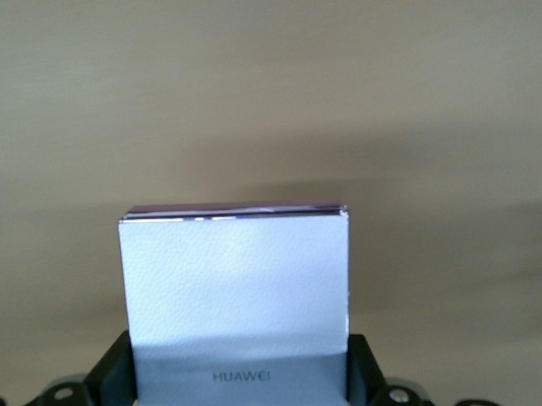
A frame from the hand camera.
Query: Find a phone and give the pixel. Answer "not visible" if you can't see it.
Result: (236, 315)
